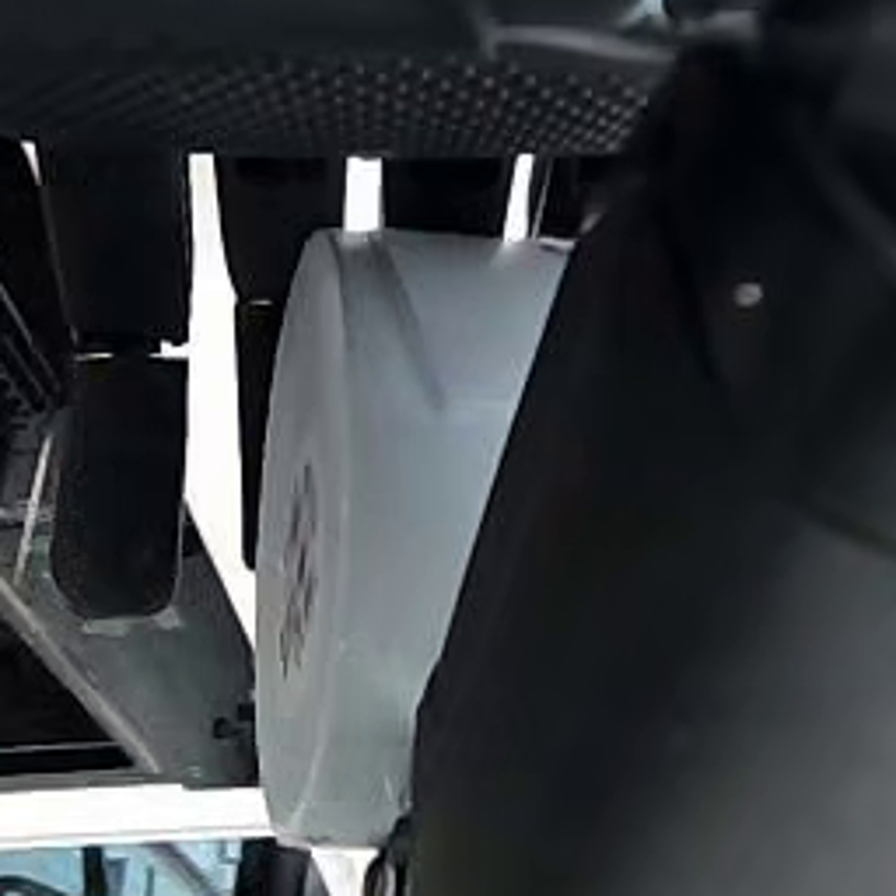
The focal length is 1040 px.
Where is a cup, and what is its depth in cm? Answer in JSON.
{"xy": [386, 551], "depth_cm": 9.1}
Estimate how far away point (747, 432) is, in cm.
4.7
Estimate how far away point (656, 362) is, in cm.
5.1
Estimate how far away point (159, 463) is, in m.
0.154
